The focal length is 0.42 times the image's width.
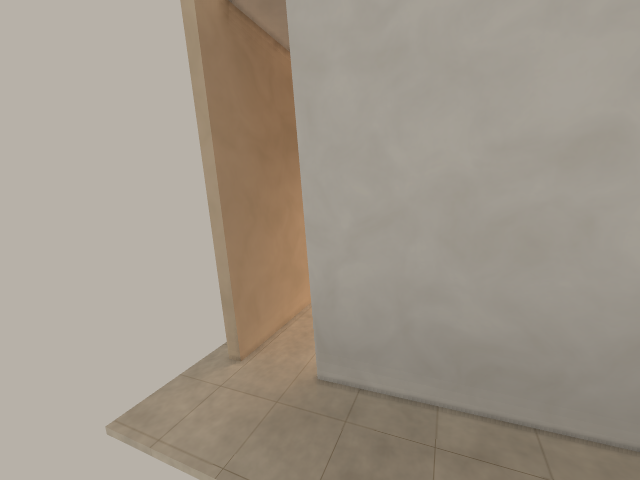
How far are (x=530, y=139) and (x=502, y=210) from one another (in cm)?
31.6

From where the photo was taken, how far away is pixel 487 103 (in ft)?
4.089

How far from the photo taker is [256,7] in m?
2.164

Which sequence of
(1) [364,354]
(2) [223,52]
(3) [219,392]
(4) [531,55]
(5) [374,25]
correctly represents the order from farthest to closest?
(2) [223,52], (3) [219,392], (1) [364,354], (5) [374,25], (4) [531,55]

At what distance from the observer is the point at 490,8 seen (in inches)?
46.68

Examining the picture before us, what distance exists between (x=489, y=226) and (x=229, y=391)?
1.832 metres

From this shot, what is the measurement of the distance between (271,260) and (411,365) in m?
1.457

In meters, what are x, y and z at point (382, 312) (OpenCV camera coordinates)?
(0.363, 0.421, 1.622)

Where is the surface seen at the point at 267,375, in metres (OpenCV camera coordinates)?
(-0.372, 0.960, 1.979)

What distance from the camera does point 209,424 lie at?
157.7 centimetres

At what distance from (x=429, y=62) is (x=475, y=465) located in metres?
1.838

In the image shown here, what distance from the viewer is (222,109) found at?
200.7 cm

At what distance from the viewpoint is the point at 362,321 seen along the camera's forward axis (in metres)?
1.685

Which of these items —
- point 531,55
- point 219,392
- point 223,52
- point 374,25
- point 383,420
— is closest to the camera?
point 531,55

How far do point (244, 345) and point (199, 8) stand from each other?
2.387 metres

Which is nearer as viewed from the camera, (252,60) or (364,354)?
(364,354)

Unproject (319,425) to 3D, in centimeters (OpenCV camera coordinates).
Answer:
(-0.3, 100.4, 151.3)

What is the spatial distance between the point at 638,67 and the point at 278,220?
2309mm

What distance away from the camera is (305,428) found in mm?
1500

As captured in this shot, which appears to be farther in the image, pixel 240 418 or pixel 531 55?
pixel 240 418

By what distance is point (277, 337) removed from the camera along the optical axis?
251.2 cm

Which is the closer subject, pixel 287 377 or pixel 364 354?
pixel 364 354

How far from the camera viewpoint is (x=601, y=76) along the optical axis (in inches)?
42.63
